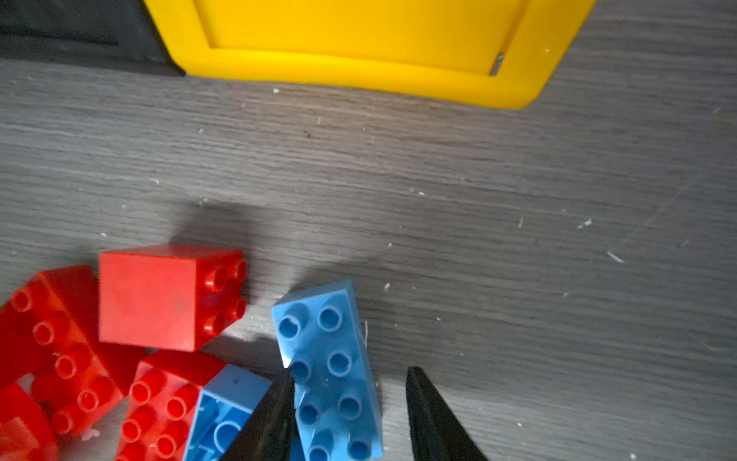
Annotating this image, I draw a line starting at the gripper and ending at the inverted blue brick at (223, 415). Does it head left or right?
Left

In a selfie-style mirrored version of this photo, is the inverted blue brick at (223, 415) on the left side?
No

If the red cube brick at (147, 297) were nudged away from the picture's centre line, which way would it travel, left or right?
Left

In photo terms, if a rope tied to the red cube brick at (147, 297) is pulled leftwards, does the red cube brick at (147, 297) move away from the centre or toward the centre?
Away from the centre

